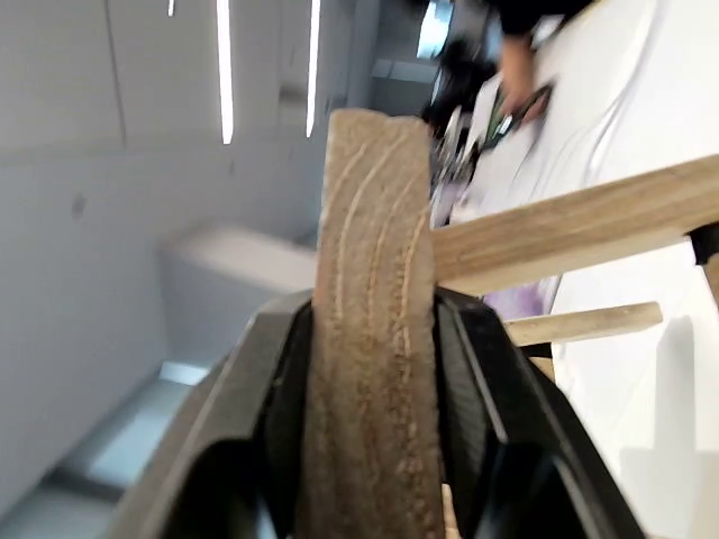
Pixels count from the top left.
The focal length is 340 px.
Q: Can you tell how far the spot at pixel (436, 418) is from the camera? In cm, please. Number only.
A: 6.5
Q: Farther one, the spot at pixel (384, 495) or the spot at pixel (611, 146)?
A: spot at pixel (611, 146)
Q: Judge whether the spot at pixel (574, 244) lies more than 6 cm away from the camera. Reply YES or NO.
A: YES.
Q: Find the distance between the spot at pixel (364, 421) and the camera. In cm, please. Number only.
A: 6.6
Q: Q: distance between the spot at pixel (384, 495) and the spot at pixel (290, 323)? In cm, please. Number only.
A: 3.6
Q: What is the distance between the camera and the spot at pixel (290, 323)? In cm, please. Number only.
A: 6.6
